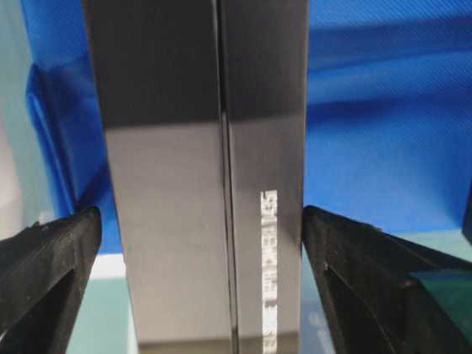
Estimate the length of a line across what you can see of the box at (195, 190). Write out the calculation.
Physical span: about 5.1 cm
Endpoints: (115, 190), (302, 190)
Span in pixels = 302 - 115 = 187 px
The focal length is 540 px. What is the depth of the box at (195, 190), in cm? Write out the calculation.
Depth = focal length * physical span / span in pixels = 540 * 5.1 / 187 = 14.7 cm
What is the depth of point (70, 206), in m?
0.236
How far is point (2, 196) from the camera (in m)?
0.172
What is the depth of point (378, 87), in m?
0.230
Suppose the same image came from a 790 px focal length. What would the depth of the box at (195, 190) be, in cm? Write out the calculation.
Depth = focal length * physical span / span in pixels = 790 * 5.1 / 187 = 21.5 cm
